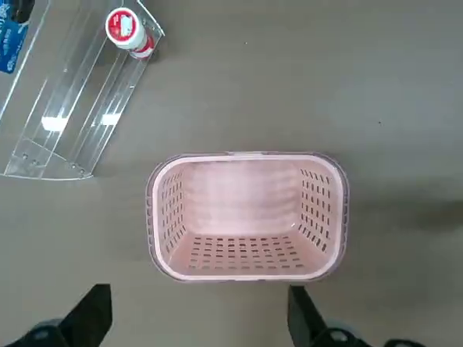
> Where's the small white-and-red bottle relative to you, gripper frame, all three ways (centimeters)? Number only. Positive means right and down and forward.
(-13.5, -25.5, 34.0)
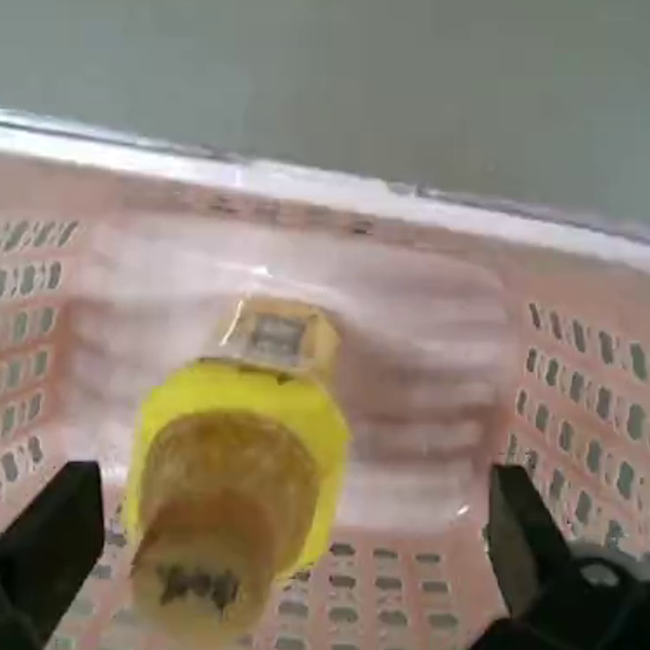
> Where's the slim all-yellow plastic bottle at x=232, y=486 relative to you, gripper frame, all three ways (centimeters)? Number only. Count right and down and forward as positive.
(-1.5, 0.2, -0.2)
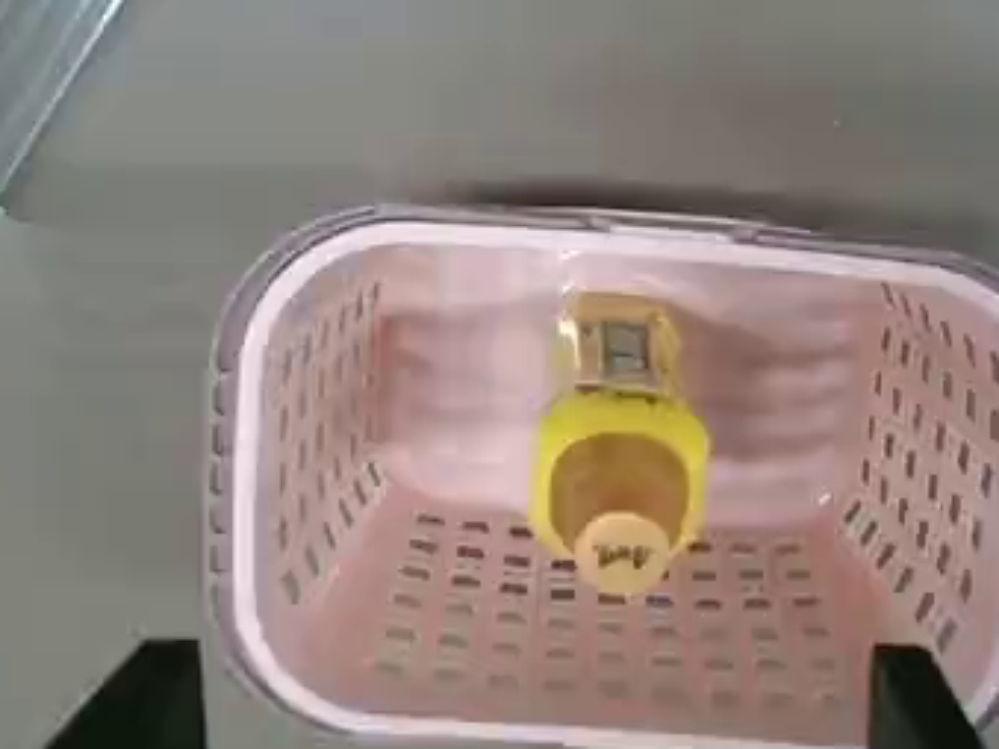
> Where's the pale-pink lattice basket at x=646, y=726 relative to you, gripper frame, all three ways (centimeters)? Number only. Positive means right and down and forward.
(2.0, 14.8, 26.0)
